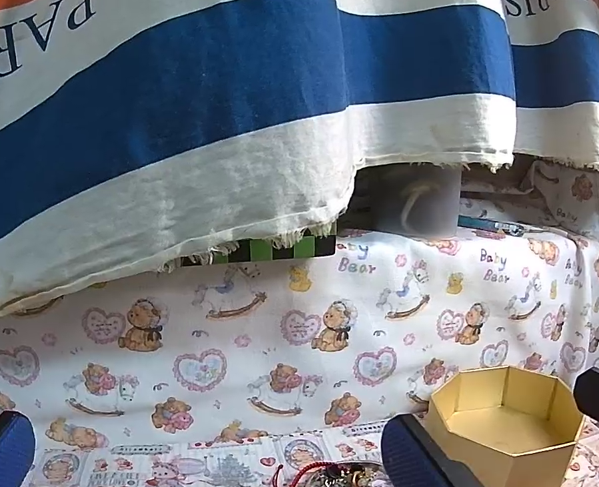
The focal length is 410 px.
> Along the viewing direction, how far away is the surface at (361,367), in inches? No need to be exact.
Around 12 in.
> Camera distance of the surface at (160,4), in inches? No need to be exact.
Roughly 6 in from the viewpoint.
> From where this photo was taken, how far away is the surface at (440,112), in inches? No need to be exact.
Maybe 10 in.
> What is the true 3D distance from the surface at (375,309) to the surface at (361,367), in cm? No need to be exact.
Looks like 5 cm.
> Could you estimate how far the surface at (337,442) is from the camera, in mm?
Depth: 277 mm.
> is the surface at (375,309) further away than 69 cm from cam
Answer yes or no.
no
